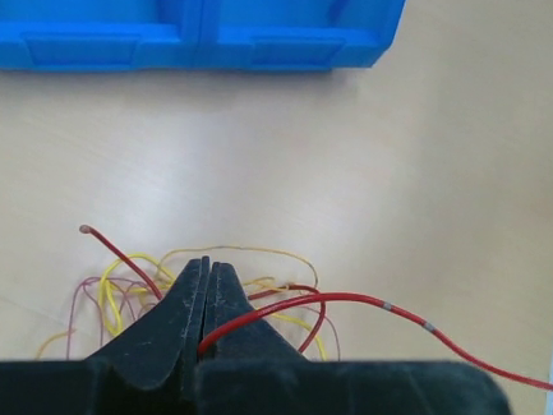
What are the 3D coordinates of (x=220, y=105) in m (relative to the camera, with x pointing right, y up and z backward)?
(-0.044, 0.080, -0.389)

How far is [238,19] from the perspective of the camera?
41.7cm

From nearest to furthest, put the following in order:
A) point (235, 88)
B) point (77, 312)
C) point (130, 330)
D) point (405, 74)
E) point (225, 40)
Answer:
1. point (130, 330)
2. point (77, 312)
3. point (225, 40)
4. point (235, 88)
5. point (405, 74)

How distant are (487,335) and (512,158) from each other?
0.552 feet

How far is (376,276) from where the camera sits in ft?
1.271

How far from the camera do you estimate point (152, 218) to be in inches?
13.48

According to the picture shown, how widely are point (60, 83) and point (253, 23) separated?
0.167 m

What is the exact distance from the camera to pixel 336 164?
1.339 ft

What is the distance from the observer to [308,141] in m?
0.406

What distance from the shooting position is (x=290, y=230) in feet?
1.231

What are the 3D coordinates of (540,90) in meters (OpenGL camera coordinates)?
(0.261, 0.116, -0.519)

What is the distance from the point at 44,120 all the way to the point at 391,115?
0.283 meters

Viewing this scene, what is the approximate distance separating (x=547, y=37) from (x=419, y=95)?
0.193 metres

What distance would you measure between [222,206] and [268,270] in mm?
57

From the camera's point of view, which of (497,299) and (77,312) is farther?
(497,299)

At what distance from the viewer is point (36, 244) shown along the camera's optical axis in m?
0.311

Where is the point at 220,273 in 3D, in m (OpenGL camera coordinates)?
(-0.015, -0.017, -0.128)

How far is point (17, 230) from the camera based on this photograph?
1.014 feet

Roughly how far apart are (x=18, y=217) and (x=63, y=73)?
0.114 metres

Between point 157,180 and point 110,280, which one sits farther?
point 157,180

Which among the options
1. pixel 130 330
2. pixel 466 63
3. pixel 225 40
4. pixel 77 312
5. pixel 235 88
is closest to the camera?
pixel 130 330

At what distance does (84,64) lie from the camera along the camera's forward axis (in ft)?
1.092

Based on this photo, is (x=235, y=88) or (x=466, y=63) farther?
(x=466, y=63)
